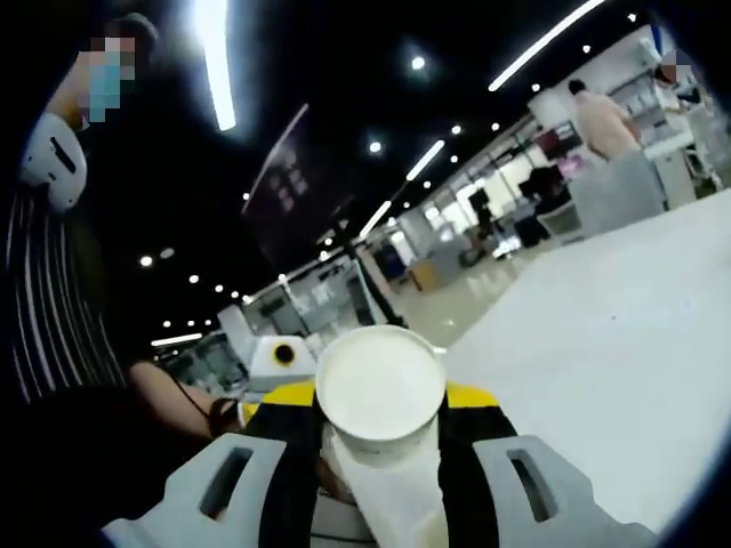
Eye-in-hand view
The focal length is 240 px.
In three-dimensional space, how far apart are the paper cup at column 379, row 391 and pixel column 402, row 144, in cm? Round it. Around 439 cm
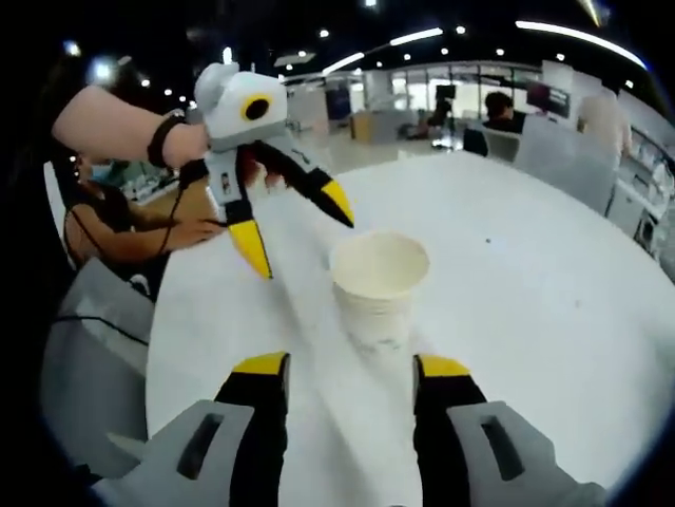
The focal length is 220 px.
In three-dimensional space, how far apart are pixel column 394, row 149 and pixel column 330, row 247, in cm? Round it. Around 434 cm
